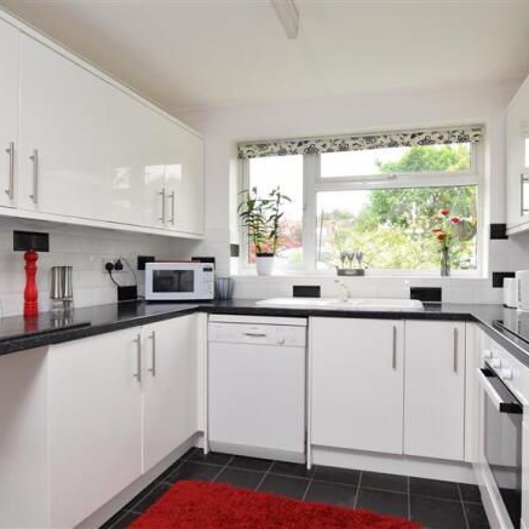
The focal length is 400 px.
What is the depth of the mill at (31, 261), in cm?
178.3
